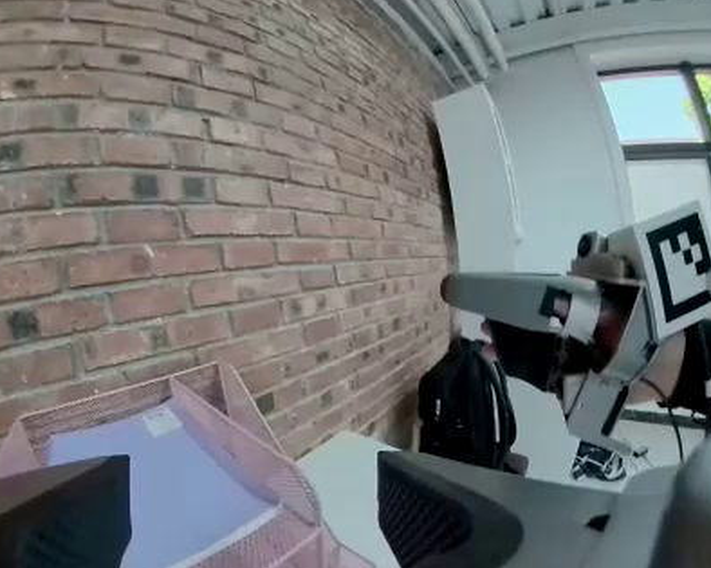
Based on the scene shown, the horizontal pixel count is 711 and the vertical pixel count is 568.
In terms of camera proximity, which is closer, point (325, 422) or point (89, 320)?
point (89, 320)

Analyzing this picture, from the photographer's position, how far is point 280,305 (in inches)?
20.55

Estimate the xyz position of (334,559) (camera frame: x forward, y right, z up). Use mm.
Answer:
(258, 1, -357)

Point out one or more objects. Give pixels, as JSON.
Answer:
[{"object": "notebook", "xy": [148, 484]}]

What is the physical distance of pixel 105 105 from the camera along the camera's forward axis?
0.872 feet

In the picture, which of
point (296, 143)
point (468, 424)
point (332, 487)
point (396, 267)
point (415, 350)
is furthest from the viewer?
point (415, 350)

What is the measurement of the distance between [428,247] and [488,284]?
1021 mm

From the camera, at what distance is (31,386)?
0.550ft

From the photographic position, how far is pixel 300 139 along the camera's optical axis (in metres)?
0.600

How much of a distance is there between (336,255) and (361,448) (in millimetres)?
476

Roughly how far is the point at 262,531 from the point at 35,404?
13.45 inches

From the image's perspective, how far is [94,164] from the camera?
0.258 metres

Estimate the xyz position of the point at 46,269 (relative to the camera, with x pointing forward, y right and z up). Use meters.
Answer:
(0.202, -0.375, 0.035)

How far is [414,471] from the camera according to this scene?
0.068 meters

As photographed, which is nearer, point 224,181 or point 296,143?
point 224,181

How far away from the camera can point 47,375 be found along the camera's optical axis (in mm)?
188

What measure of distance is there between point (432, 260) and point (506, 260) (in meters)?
0.326

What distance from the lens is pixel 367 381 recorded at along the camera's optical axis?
0.770 metres
